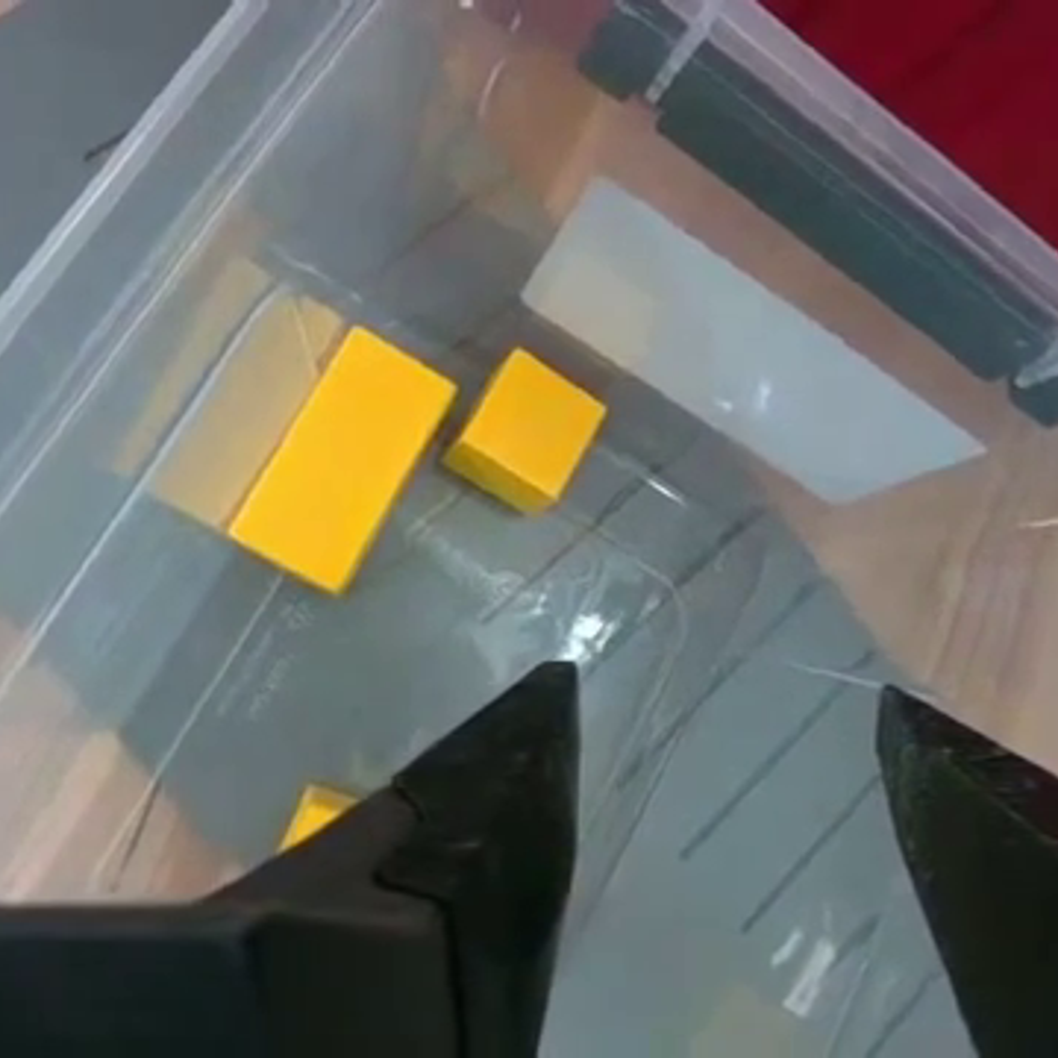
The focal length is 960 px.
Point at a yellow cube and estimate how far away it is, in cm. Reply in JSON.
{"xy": [530, 433], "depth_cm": 25.1}
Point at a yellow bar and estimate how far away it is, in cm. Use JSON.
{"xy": [339, 456], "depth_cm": 23.2}
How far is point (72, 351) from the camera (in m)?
0.12
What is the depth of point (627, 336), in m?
0.24
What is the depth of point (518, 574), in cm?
28.2
